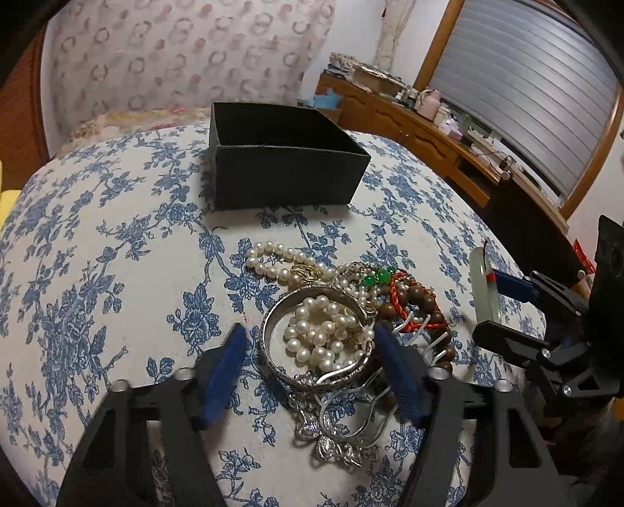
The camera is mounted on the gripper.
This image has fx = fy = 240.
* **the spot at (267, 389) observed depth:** 4.3 in
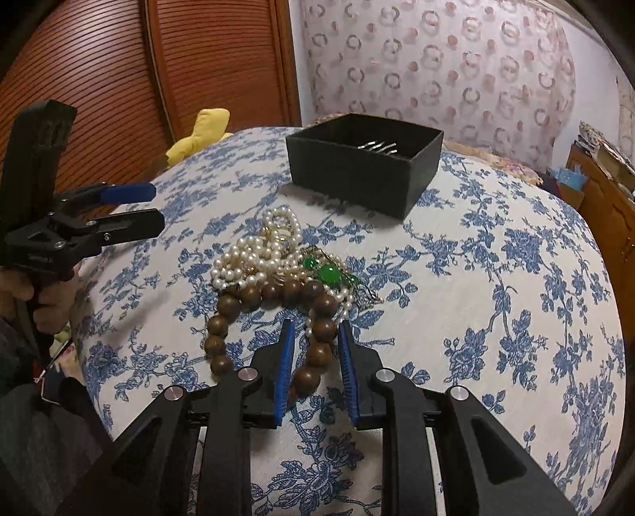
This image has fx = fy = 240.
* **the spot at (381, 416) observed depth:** 2.5 in
